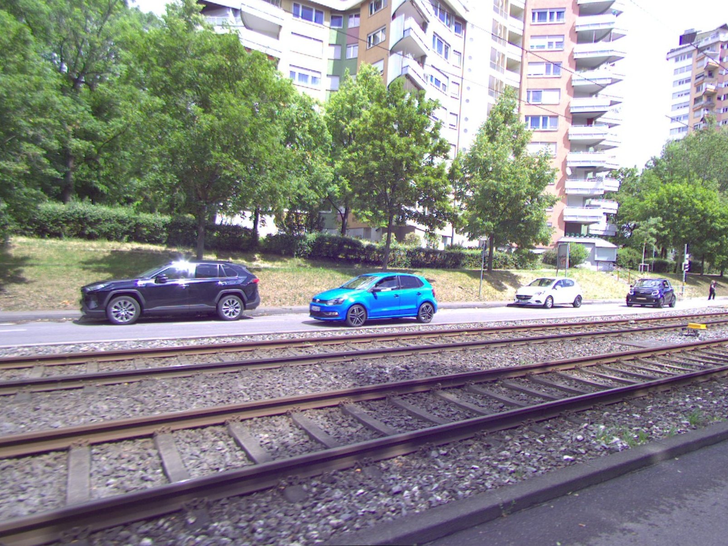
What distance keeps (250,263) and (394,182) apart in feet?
24.4

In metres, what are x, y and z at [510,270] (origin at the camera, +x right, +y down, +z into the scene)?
(9.52, -0.16, 28.94)

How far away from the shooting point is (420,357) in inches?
303

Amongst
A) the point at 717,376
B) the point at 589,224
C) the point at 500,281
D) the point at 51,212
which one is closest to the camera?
the point at 717,376

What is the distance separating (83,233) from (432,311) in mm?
17683

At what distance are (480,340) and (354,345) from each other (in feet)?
9.02

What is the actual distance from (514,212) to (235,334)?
21.3 m

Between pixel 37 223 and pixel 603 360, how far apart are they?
76.7 ft

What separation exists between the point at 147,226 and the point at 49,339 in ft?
54.3

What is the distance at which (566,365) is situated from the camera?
7564 mm

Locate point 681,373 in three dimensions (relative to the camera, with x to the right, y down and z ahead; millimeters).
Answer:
(4813, 1470, 6673)

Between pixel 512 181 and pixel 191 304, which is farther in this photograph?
pixel 512 181

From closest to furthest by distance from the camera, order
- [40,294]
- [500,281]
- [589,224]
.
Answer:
[40,294] → [500,281] → [589,224]

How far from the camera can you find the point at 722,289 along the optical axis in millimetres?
43013

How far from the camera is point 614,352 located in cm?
851

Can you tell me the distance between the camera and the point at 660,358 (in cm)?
856

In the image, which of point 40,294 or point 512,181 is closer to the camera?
point 40,294

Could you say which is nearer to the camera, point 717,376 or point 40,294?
point 717,376

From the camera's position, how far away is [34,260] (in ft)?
60.2

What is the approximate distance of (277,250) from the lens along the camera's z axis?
26.2 meters

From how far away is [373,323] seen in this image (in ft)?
36.2

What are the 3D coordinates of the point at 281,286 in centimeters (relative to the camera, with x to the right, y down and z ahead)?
(-339, 53, 1863)

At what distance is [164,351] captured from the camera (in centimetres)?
759
